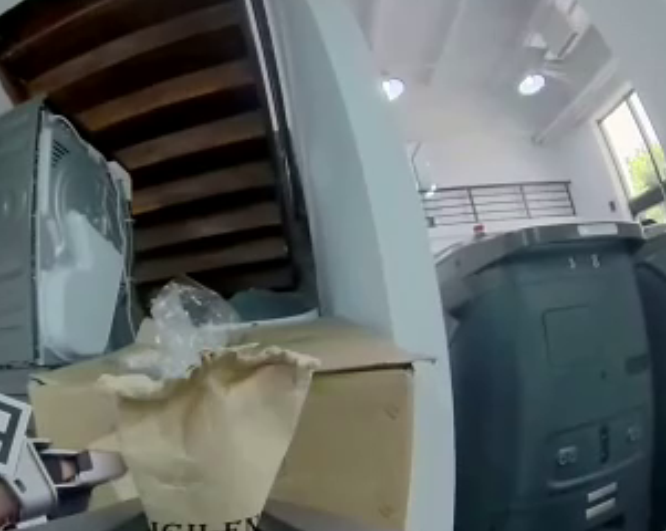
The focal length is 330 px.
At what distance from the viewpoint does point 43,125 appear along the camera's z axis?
2.376 ft

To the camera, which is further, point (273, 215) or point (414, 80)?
point (414, 80)

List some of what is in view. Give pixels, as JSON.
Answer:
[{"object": "tan paper packet", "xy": [202, 425]}]

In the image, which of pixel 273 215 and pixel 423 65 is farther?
pixel 423 65

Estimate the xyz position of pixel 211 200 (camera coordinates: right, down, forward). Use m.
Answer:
(-0.685, -0.398, 1.870)

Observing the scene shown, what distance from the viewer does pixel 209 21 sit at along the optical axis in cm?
129.6

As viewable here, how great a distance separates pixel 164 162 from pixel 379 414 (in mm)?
1742

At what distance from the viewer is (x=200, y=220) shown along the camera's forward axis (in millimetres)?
1960

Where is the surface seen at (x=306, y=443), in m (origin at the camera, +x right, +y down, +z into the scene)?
(-0.020, 0.186, 0.324)

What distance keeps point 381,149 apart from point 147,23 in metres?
1.381

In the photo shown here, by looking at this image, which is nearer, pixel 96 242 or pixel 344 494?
pixel 344 494

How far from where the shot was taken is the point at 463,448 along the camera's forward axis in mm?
759

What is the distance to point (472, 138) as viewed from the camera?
4189mm

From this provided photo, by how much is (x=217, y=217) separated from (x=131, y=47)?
41.27 inches

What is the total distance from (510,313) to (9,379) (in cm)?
122.1

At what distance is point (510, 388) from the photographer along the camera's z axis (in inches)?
28.59

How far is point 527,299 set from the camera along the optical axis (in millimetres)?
753

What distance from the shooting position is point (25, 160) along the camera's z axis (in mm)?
673
